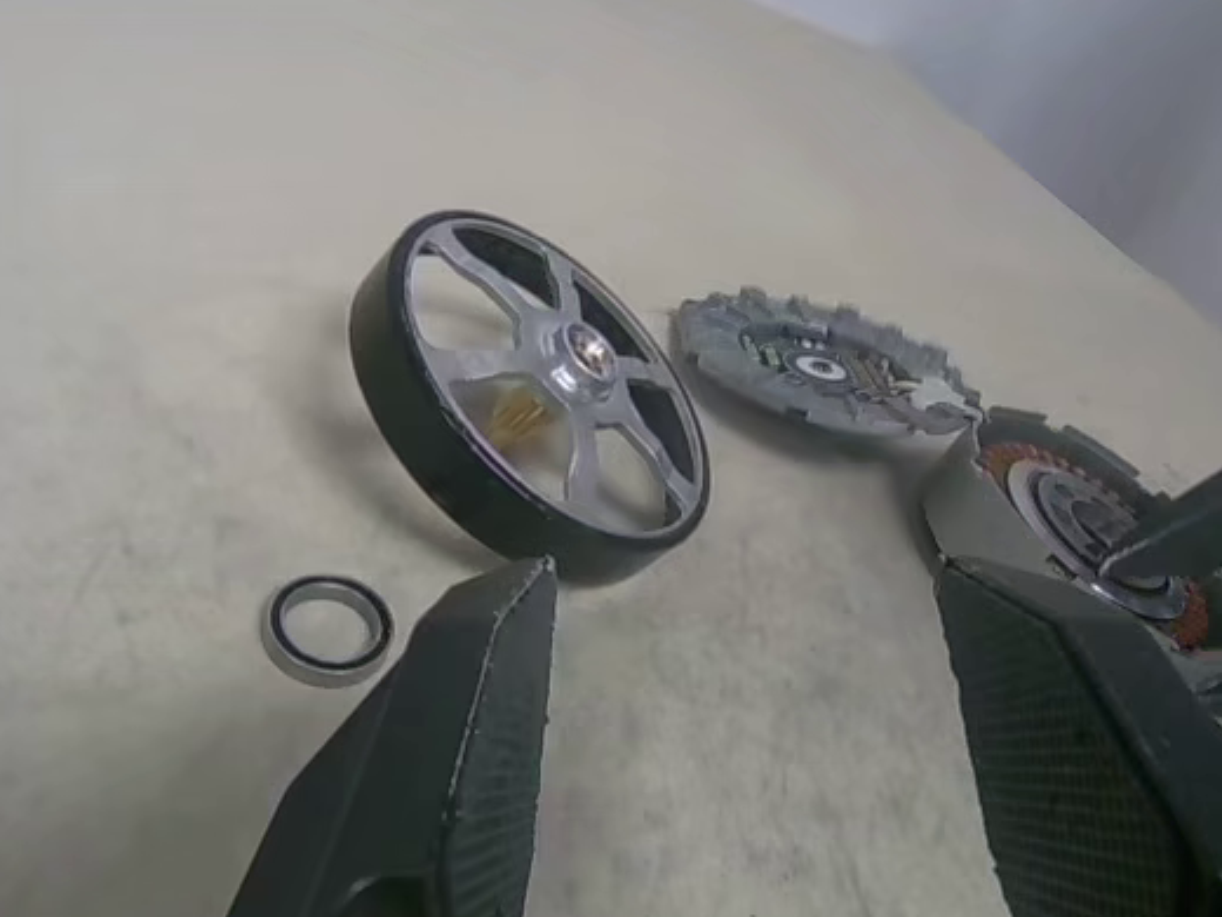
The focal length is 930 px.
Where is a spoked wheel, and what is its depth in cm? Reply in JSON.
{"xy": [574, 372], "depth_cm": 18.5}
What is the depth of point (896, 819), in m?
0.18
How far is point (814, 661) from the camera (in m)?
0.20
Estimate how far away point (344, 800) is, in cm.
6.4
